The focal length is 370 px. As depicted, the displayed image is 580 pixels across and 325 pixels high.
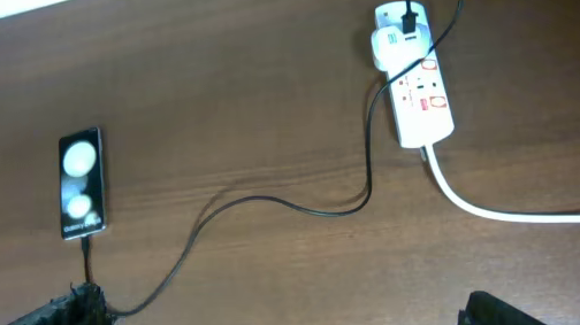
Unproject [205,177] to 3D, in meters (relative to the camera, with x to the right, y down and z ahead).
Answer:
(-0.118, 0.021, 0.521)

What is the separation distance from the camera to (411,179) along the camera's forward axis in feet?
1.534

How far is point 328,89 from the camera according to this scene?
1.740 ft

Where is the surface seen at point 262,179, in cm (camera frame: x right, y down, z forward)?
(-3.6, 2.3, 50.4)

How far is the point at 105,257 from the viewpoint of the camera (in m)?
0.510

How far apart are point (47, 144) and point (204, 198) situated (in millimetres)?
293

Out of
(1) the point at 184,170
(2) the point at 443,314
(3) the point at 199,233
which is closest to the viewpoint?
(2) the point at 443,314

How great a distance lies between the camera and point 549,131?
1.491ft

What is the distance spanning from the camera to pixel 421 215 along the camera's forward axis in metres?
0.452

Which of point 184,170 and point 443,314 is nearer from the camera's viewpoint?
point 443,314

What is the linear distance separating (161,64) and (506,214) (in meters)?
0.536

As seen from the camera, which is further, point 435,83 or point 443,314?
point 435,83

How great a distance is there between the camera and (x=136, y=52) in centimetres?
62.2

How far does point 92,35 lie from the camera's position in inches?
25.73

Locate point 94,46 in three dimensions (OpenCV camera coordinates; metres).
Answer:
(-0.337, -0.201, 0.644)

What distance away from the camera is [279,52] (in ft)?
1.864

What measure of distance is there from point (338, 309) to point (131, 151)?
0.372m

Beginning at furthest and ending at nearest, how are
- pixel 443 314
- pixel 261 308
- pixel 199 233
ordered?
pixel 199 233, pixel 261 308, pixel 443 314

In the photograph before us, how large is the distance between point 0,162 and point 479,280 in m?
0.720

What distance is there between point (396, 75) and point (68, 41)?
0.566 meters

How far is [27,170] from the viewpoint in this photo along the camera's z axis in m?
0.584

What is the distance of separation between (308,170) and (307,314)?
17.9cm

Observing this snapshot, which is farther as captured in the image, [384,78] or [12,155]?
[12,155]
